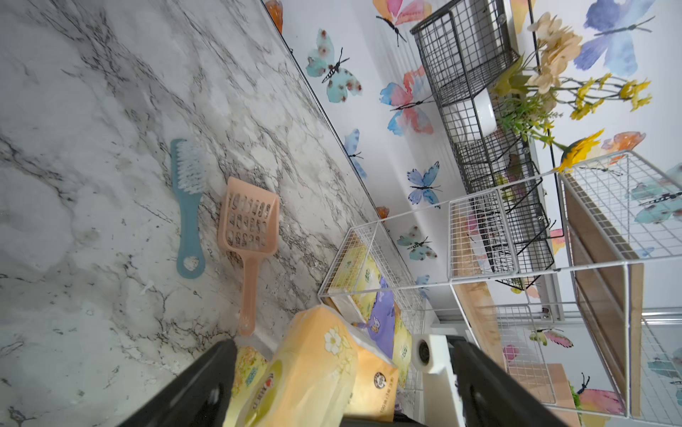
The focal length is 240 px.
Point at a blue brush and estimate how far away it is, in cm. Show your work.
Location: (185, 154)
Edges: (186, 140), (193, 278)
Apparent size = √((193 - 186)² + (278 - 140)²) = 138 px
Real size ≈ 16.0 cm
Depth = focal length × real size / apparent size = 240 × 16.0 / 138 = 27.8 cm
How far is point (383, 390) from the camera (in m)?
0.193
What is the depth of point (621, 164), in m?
0.503
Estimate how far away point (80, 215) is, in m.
0.221
